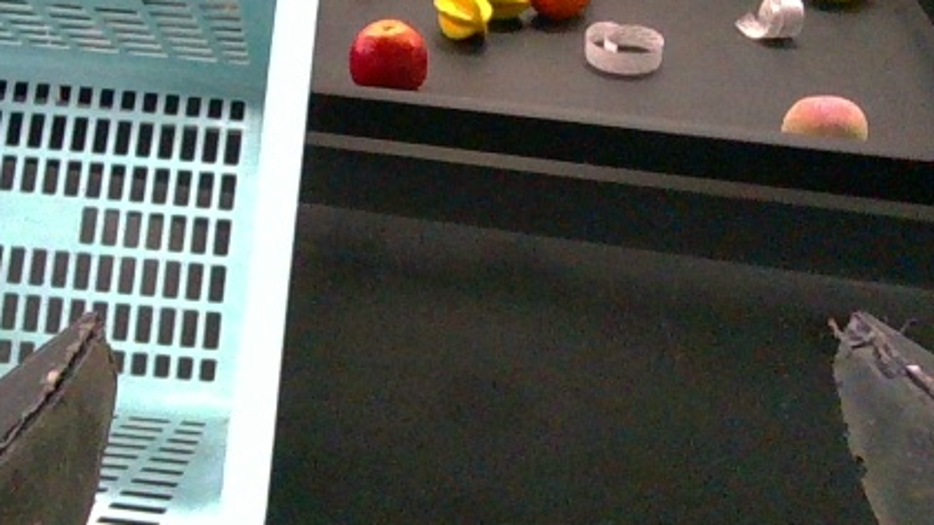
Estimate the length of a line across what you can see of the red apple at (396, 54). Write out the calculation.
Physical span ≈ 9.5 cm
Endpoints: (350, 54), (426, 54)
Span in the image = 426 − 350 = 76 px
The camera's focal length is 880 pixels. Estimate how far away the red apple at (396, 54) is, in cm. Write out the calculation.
Depth = focal length × physical span ÷ span in the image = 880 × 9.5 ÷ 76 = 110.0 cm
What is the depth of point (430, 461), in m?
0.598
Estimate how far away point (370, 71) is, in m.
1.106
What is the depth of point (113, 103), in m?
0.539
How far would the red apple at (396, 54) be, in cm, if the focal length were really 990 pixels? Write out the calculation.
Depth = focal length × physical span ÷ span in the image = 990 × 9.5 ÷ 76 = 123.8 cm
